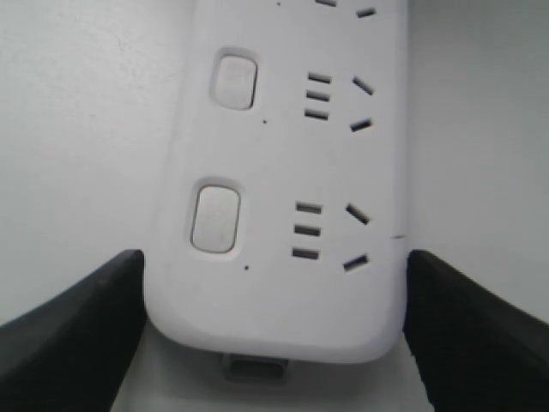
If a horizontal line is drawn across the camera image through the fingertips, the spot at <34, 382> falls below it.
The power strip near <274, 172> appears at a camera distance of 12 cm.
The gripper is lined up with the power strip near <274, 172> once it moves 0 cm left and 3 cm up.
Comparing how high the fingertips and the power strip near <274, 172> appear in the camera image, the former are lower.
